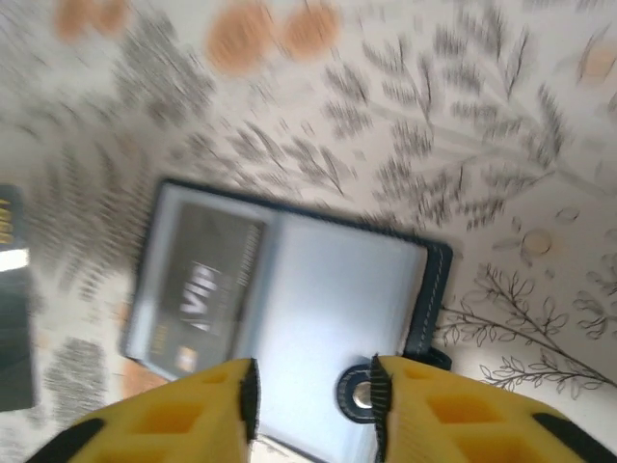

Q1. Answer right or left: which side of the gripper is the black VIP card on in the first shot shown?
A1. left

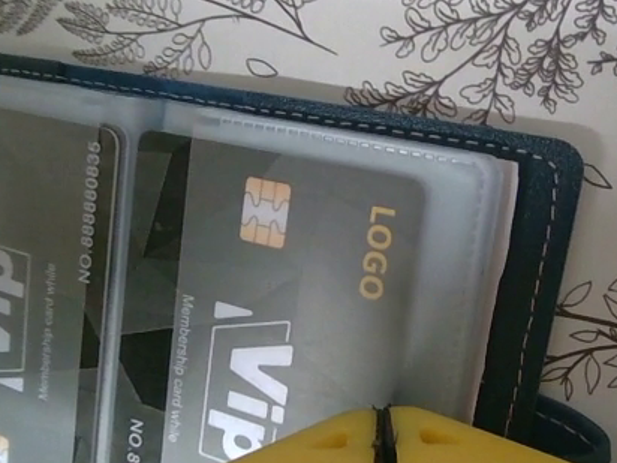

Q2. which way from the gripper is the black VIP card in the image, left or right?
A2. left

